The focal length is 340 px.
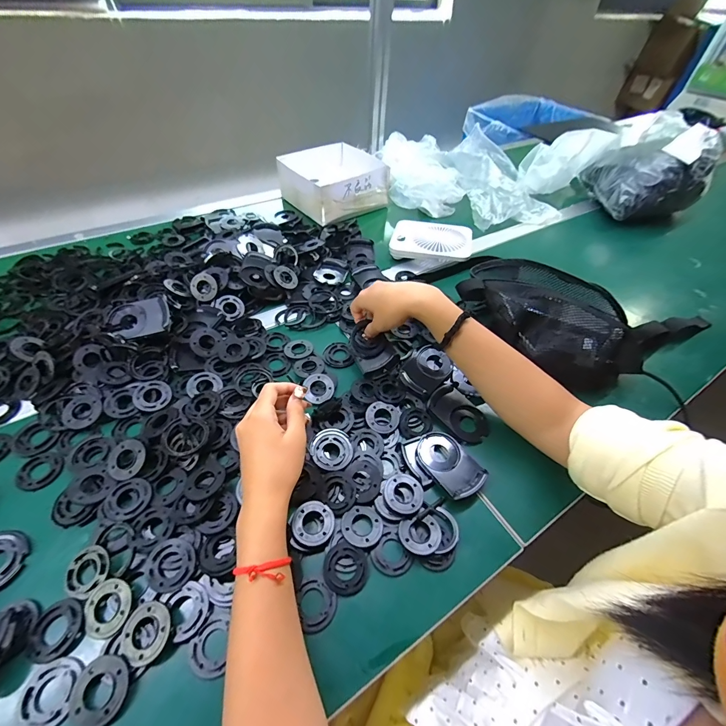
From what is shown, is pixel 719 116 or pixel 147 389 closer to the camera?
pixel 147 389

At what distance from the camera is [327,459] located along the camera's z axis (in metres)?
0.399

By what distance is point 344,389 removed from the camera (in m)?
0.473

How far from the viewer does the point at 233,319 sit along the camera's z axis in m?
0.554

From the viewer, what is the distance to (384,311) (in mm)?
425

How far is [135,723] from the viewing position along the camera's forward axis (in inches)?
10.44

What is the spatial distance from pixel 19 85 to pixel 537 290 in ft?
7.017

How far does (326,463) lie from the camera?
1.295 feet

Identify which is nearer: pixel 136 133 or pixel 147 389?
pixel 147 389

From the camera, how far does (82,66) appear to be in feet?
4.550

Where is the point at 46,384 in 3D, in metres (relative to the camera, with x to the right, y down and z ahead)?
(-0.415, 0.028, 0.444)

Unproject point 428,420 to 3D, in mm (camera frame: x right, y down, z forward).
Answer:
(87, 77, 450)

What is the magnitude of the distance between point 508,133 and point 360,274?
1303 mm

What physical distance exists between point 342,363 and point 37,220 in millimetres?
2022

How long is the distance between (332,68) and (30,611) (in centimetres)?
198.4

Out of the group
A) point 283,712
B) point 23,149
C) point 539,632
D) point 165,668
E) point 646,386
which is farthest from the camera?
point 23,149

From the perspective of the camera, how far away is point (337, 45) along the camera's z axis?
1.446m

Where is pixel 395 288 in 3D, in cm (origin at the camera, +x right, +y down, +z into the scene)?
(3.9, -9.0, 41.1)

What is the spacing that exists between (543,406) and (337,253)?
19.41 inches

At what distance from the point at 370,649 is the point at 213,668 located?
13.6 centimetres

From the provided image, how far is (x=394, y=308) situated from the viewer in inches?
16.22

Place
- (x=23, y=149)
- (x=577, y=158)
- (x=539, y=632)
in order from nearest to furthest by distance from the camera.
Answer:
(x=539, y=632) < (x=577, y=158) < (x=23, y=149)

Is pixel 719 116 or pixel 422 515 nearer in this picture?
pixel 422 515
